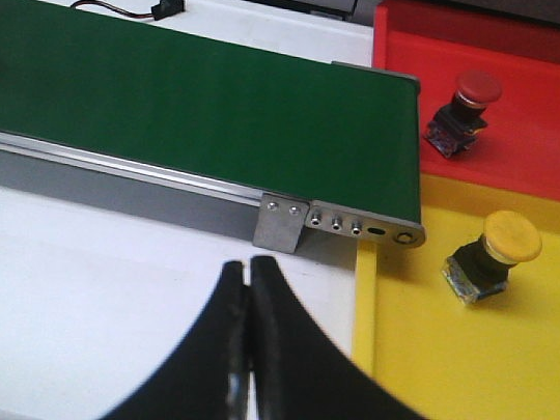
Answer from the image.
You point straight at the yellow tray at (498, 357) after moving 0.17 m to the right and 0.18 m down.
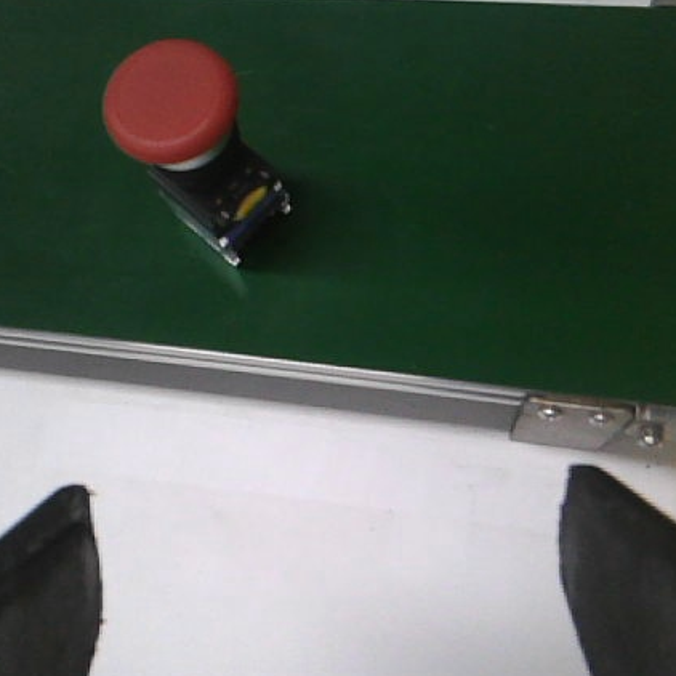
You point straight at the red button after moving 0.04 m to the left and 0.05 m up.
